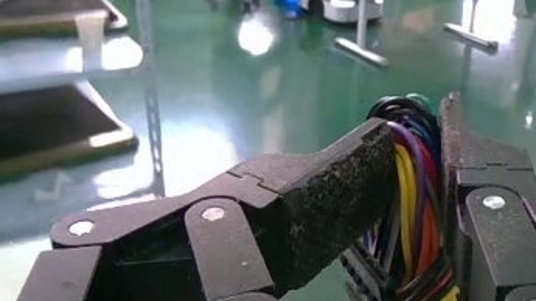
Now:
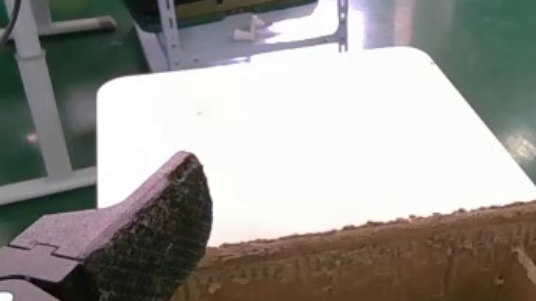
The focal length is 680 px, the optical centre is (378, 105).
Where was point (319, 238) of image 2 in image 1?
out of view
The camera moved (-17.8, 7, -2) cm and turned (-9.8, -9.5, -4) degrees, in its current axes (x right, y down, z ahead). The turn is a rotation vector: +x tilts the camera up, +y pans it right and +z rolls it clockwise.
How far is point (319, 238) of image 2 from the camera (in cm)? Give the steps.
Same point in image 1: out of view, so can't triangulate
Depth ≈ 47.2 cm
